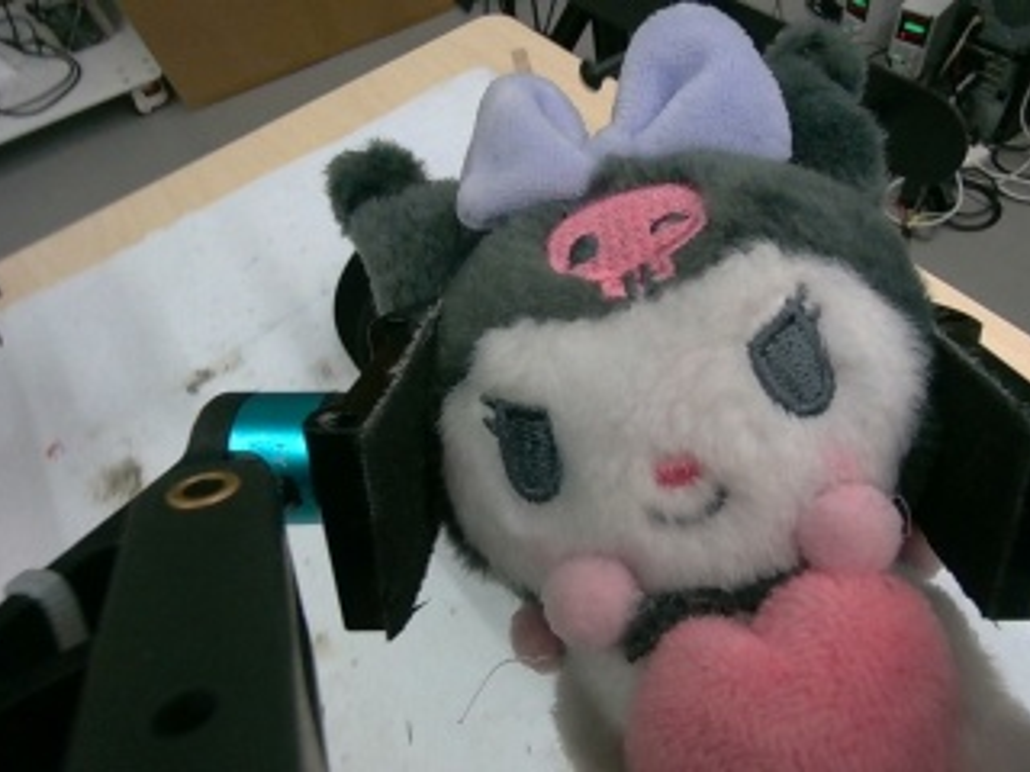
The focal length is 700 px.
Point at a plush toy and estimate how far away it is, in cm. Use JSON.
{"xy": [651, 268], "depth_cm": 8.6}
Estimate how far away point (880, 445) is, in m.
0.084
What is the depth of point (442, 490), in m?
0.094
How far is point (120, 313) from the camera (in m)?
0.419
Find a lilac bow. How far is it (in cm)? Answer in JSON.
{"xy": [700, 94], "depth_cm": 9.6}
